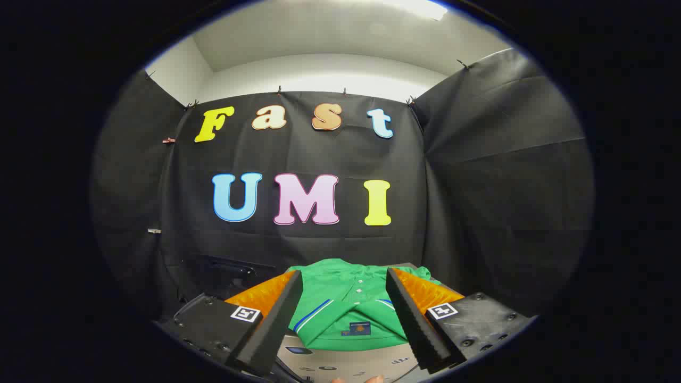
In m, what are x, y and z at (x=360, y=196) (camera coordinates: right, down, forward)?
(0.093, -0.019, 1.011)

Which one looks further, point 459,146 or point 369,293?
point 459,146

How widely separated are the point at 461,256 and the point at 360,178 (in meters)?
0.771

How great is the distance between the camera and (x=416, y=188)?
1030mm

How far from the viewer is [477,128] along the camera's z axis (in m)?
0.564

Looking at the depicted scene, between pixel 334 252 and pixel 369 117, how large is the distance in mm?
1046

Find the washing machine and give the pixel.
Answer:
(351, 366)

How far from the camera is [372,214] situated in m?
1.001

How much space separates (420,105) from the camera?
1.002 meters

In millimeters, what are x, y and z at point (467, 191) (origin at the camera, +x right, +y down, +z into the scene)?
(602, -43, 706)

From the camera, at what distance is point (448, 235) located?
0.836m

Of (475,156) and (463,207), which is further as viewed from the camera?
(463,207)

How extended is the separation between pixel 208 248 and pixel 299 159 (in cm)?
84.4

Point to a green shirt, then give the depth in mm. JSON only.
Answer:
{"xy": [348, 303], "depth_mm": 229}

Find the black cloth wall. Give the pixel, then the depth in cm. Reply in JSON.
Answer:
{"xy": [319, 159], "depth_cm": 99.4}

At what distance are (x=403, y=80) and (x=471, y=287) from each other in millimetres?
1839

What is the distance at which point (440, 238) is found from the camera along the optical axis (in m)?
0.878

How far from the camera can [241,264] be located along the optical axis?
18.61 inches

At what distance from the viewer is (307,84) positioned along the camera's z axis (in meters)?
1.053

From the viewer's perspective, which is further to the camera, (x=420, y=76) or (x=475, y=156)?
(x=420, y=76)
